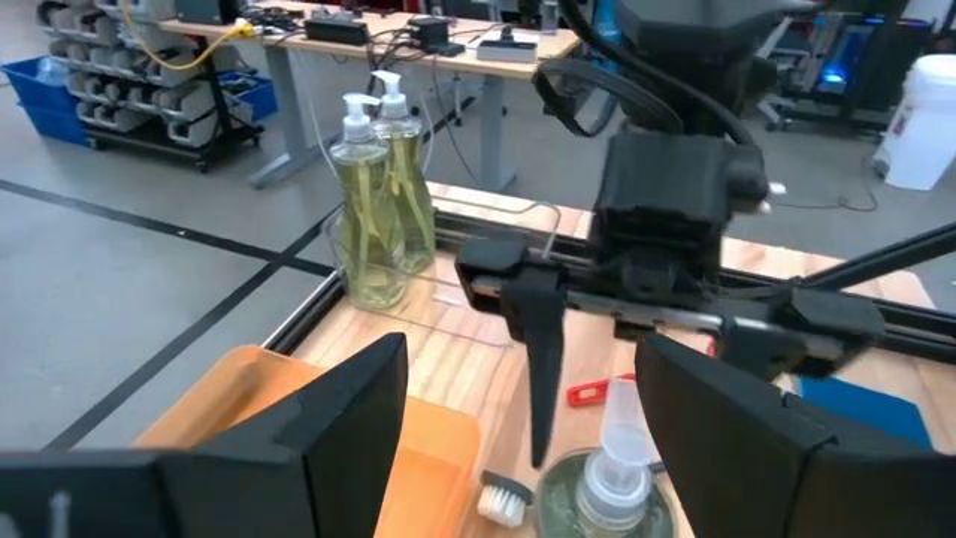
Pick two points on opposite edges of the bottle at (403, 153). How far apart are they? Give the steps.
True size: about 24.9 cm
Edge pixels: (387, 72), (427, 266)
Apparent size = sqrt((427 - 387)^2 + (266 - 72)^2) = 198 px
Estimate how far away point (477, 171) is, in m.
2.73
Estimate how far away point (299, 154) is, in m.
2.80
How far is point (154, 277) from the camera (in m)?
1.97
